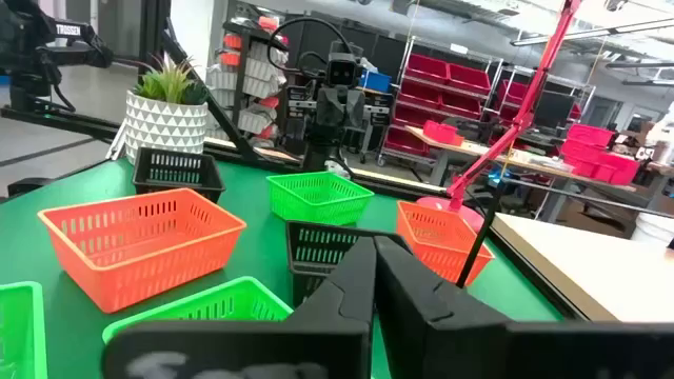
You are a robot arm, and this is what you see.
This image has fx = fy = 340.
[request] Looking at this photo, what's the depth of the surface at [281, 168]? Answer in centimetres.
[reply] I'd say 72.9 centimetres.
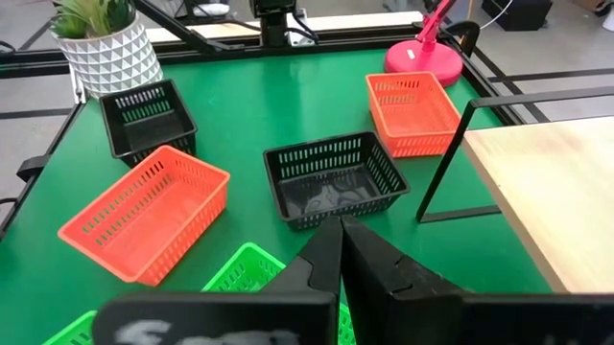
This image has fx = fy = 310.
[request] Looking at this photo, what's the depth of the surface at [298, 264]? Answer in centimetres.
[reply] I'd say 6.9 centimetres.
